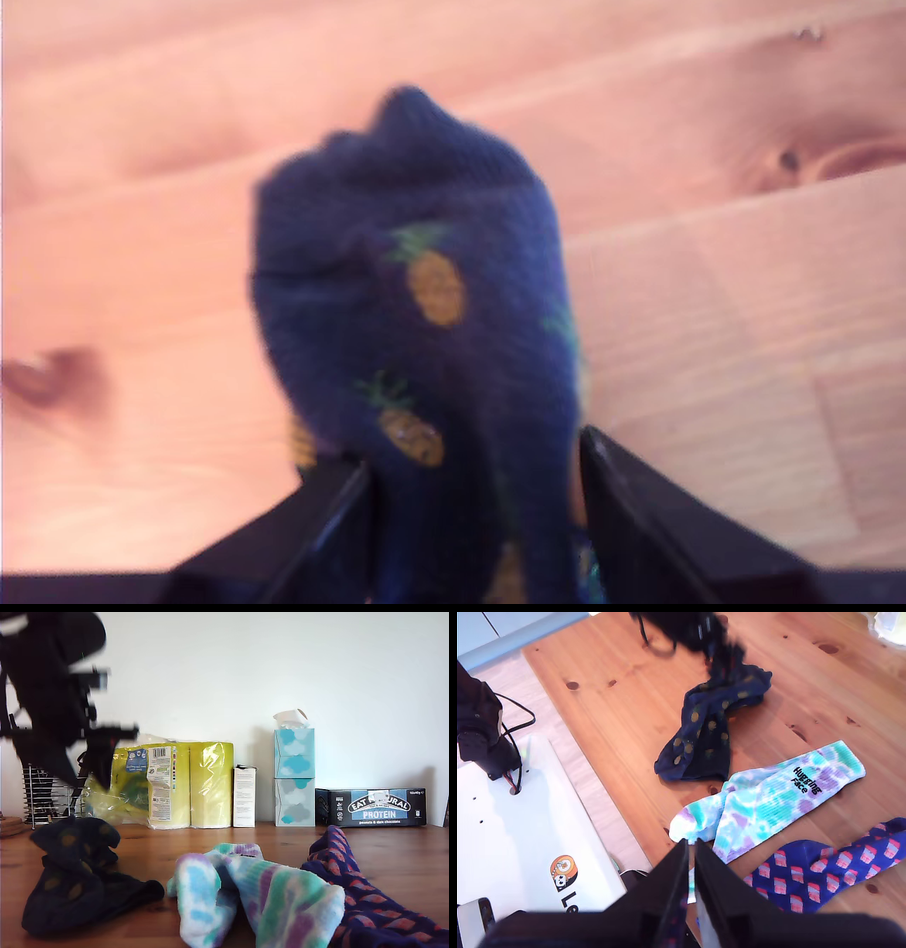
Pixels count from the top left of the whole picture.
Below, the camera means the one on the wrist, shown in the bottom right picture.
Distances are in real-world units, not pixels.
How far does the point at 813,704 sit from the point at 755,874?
1.088ft

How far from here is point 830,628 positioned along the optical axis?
669mm

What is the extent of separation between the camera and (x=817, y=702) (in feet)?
1.874

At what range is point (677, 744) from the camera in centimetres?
50.2

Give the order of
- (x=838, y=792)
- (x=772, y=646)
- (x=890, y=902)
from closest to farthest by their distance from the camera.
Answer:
(x=890, y=902) < (x=838, y=792) < (x=772, y=646)

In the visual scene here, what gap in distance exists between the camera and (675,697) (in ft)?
2.026

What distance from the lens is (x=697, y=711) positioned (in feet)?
1.630

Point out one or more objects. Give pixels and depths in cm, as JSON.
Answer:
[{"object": "white base plate", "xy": [520, 843], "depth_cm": 47.1}]

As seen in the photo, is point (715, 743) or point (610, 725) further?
point (610, 725)

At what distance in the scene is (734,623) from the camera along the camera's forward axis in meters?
0.713

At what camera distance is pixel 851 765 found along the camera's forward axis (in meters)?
0.483

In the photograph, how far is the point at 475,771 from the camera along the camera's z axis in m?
0.549

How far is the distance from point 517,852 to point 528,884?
55 mm

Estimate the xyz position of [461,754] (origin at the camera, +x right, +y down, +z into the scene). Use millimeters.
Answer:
(-324, -39, 458)

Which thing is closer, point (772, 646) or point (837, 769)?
point (837, 769)

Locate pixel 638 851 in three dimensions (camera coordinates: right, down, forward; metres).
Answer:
(-0.073, 0.109, 0.492)

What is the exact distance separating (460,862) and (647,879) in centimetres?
49.9

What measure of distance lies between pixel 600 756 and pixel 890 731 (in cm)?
48.8
